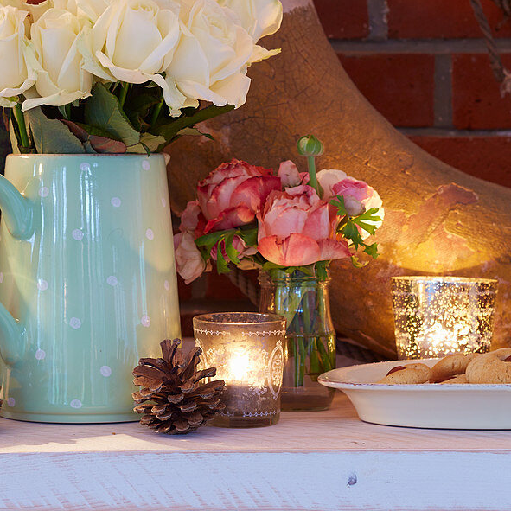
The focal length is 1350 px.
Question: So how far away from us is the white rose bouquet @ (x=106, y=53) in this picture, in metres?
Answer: 0.956 metres

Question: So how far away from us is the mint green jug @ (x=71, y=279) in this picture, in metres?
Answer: 0.994 metres

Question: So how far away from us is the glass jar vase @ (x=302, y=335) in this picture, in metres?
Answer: 1.058 metres

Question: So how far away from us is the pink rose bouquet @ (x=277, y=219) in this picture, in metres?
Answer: 1.013 metres

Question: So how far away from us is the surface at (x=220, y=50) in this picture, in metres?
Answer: 0.964 metres

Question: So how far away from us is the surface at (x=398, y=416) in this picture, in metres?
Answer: 0.976 metres

